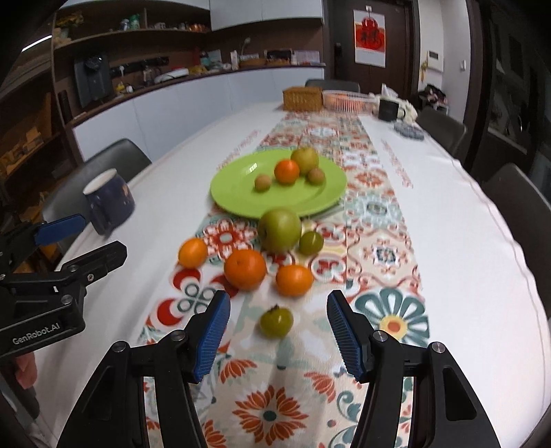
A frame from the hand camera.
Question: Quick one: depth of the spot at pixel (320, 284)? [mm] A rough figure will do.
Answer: 210mm

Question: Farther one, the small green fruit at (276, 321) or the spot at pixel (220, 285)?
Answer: the spot at pixel (220, 285)

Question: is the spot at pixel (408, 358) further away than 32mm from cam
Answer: yes

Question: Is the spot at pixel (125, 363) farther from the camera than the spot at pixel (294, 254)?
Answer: no

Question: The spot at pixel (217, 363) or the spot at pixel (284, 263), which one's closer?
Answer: the spot at pixel (217, 363)

